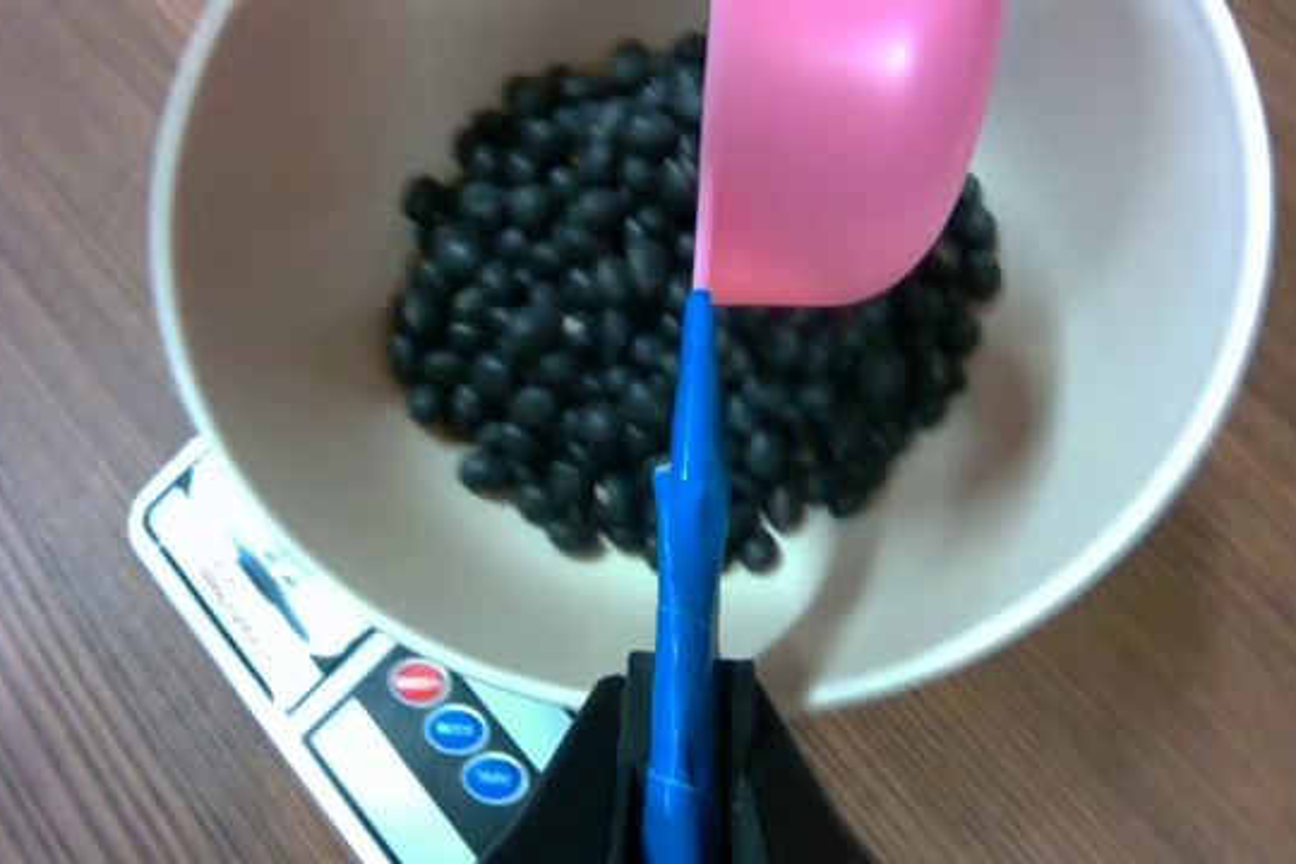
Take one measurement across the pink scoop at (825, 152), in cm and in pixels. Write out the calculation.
True size ≈ 3.2 cm
Opposite edges: (702, 152), (970, 152)
Size in the image = 970 - 702 = 268 px
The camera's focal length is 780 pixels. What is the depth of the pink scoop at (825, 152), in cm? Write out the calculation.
Depth = focal length * true size / size in the image = 780 * 3.2 / 268 = 9.3 cm
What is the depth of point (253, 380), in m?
0.135
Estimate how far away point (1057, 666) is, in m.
0.193
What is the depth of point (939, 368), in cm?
16.0
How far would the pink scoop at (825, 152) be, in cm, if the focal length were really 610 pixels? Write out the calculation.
Depth = focal length * true size / size in the image = 610 * 3.2 / 268 = 7.3 cm
